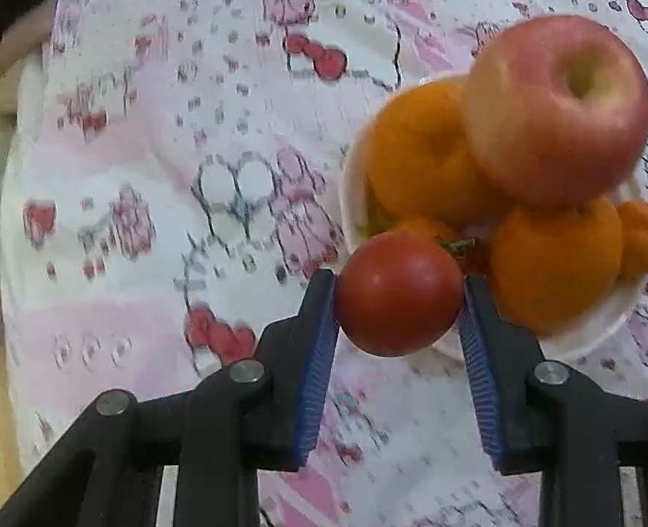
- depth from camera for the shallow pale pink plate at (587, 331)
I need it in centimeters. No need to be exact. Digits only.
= 22
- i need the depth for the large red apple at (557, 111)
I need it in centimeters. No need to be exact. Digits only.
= 14
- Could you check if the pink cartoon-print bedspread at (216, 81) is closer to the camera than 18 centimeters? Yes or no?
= no
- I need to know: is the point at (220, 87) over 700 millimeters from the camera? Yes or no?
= no
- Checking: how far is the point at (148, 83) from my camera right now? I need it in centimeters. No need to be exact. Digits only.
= 30
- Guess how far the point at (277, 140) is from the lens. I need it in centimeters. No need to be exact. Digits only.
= 28
